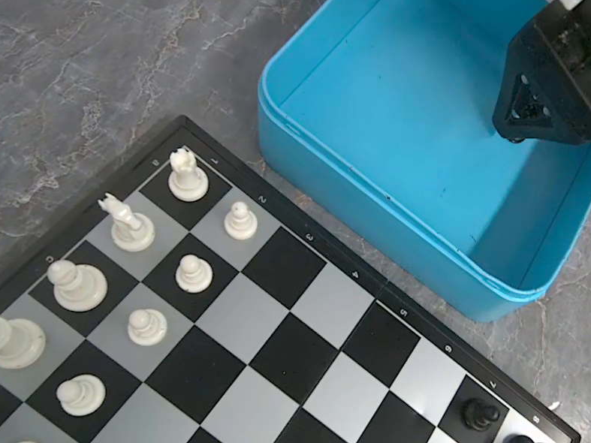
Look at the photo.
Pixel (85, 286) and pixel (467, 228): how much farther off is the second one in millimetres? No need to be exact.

Roughly 49 mm.

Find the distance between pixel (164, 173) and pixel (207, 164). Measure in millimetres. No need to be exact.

Roughly 21 mm.

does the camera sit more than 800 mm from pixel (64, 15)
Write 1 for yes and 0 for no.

0

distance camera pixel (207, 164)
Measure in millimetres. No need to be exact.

Roughly 297 mm.

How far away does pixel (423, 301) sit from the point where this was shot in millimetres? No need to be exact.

Roughly 291 mm.

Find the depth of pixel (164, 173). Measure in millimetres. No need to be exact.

Roughly 293 mm.

